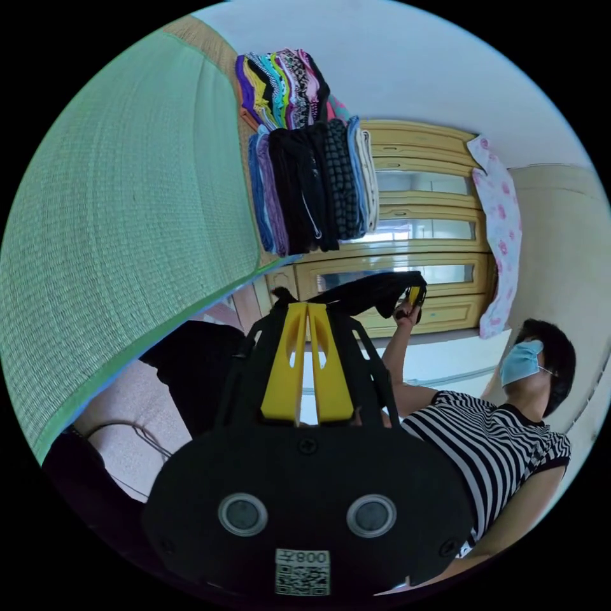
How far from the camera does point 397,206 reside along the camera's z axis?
1.126 meters

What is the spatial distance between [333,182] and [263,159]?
0.237 meters

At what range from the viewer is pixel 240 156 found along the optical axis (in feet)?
1.288

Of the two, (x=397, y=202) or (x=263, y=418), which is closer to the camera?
(x=263, y=418)

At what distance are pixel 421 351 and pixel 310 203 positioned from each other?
1.692m

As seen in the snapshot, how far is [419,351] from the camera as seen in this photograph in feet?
5.077

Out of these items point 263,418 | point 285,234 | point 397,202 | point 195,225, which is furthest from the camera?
point 397,202

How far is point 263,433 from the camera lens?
50mm

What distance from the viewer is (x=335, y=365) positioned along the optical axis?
80 millimetres

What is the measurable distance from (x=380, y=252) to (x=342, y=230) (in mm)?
927

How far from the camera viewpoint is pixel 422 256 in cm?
126.3

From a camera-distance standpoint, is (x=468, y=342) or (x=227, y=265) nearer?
(x=227, y=265)

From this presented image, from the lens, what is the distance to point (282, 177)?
0.464 meters

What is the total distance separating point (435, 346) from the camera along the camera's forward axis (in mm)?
1493

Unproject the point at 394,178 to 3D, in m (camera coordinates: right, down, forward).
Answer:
(0.661, -1.017, 1.048)

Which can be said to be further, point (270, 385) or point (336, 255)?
point (336, 255)

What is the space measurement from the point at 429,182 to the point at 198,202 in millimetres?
1602

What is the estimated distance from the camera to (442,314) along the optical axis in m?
1.433

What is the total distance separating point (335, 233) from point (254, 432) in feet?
1.988

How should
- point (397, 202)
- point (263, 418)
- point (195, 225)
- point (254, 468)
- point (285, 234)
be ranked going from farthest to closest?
point (397, 202), point (285, 234), point (195, 225), point (263, 418), point (254, 468)

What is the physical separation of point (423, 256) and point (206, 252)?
1535 millimetres

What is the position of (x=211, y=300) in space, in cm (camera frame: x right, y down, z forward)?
(-18.0, -2.2, 30.4)

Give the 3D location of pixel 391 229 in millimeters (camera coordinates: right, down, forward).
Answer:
(652, -649, 1239)
